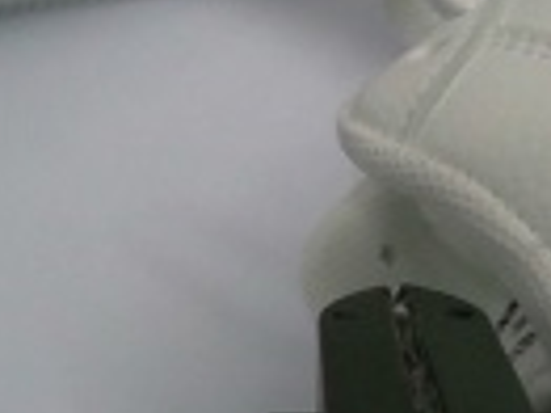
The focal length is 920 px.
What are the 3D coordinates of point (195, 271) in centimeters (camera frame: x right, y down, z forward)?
(-1.8, 1.5, 21.0)

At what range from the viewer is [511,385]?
0.086 metres

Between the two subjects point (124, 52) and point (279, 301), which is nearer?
point (279, 301)

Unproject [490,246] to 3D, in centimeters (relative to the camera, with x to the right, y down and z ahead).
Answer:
(2.3, 0.4, 9.7)

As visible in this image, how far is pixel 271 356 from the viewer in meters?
0.193

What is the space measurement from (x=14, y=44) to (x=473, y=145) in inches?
7.68

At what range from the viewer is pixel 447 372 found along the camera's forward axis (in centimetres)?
8.9

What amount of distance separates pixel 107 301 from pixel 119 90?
0.071m

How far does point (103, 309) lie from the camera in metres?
0.204

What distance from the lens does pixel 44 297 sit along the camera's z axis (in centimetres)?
20.8

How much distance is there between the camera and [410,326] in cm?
10.6

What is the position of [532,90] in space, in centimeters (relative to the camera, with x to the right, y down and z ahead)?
(2.9, -1.3, 10.5)

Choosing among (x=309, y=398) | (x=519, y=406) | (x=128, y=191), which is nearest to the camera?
(x=519, y=406)

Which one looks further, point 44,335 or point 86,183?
point 86,183

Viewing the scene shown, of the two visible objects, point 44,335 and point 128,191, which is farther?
point 128,191

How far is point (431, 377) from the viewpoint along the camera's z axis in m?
0.091

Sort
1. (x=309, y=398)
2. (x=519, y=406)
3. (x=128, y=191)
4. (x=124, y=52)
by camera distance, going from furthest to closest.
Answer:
(x=124, y=52)
(x=128, y=191)
(x=309, y=398)
(x=519, y=406)

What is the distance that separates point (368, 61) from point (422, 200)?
0.515ft

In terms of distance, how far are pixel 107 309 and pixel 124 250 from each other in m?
0.017

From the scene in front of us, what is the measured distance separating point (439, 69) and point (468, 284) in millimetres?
27

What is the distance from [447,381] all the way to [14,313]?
0.140 meters

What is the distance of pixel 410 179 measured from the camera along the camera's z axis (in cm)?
10.5

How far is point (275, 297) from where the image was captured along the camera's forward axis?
0.204m
